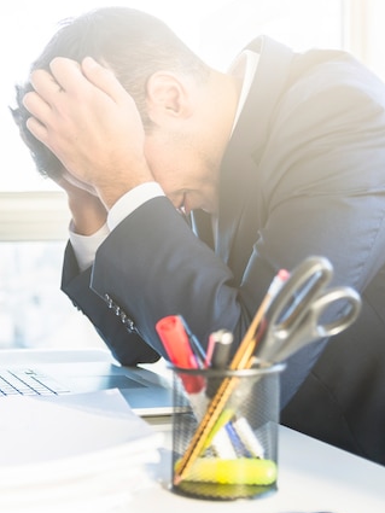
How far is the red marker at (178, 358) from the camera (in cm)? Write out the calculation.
Opposite edges: (166, 316), (197, 393)
True size across the line of sight ≈ 6.2 cm
Size in pixels = √((197 - 166)² + (393 - 316)²) = 83 px
Focal length ≈ 920 px
Depth = focal length × true size / size in pixels = 920 × 6.2 / 83 = 68.7 cm
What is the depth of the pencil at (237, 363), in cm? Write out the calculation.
Opposite edges: (285, 271), (177, 483)
True size across the line of sight ≈ 17.0 cm
Size in pixels = √((285 - 177)² + (483 - 271)²) = 238 px
Depth = focal length × true size / size in pixels = 920 × 17.0 / 238 = 65.7 cm
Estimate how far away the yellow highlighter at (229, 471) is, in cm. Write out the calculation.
Opposite edges: (185, 470), (277, 474)
True size across the line of sight ≈ 6.9 cm
Size in pixels = √((277 - 185)² + (474 - 470)²) = 92 px
Depth = focal length × true size / size in pixels = 920 × 6.9 / 92 = 69.0 cm
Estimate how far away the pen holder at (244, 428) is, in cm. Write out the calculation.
Opposite edges: (226, 372), (226, 501)
True size across the line of sight ≈ 9.5 cm
Size in pixels = 501 - 372 = 129 px
Depth = focal length × true size / size in pixels = 920 × 9.5 / 129 = 67.8 cm
